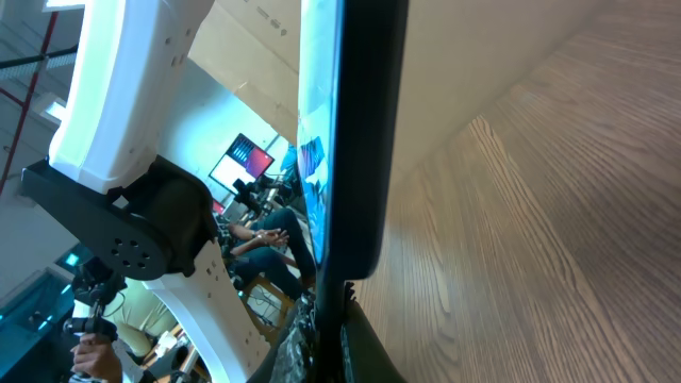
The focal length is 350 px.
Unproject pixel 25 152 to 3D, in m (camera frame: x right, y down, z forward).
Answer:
(-3.807, -0.453, 4.179)

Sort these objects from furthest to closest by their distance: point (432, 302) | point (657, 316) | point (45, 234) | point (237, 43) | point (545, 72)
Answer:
point (45, 234)
point (237, 43)
point (545, 72)
point (432, 302)
point (657, 316)

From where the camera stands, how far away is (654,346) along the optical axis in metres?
0.267

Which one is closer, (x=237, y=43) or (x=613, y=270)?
(x=613, y=270)

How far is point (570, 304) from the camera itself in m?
0.337

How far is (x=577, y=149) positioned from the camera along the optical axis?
466 mm

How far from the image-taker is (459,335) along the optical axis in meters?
0.418

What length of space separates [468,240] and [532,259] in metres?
0.117

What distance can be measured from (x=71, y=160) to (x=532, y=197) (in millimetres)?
518

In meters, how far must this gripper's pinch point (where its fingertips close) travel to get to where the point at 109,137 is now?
0.236

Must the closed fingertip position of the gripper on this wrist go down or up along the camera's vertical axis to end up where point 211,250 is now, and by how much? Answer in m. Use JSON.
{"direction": "down", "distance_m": 0.026}

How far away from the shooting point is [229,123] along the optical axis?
423.3 cm

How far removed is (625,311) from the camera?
29.6 centimetres

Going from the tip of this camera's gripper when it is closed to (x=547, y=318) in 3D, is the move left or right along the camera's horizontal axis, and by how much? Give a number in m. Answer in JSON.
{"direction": "right", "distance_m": 0.212}

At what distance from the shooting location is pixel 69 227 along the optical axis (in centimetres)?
28.1

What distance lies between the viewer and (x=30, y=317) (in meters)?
4.239

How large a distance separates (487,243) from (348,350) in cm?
47.0

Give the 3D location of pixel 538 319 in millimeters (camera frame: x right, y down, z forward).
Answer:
(207, 134, 353)

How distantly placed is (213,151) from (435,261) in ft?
13.721

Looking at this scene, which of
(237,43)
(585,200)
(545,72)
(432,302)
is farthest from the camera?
(237,43)

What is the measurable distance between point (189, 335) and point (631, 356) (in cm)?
39.8

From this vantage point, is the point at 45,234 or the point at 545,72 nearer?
the point at 545,72

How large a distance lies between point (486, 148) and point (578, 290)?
1.187ft

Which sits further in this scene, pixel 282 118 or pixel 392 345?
pixel 282 118

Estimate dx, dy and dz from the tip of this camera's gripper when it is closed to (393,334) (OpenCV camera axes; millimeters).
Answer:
(84, 181, 420)

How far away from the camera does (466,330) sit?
1.359 ft

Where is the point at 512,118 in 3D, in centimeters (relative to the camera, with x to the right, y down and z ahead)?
(33.0, -13.4, 64.9)
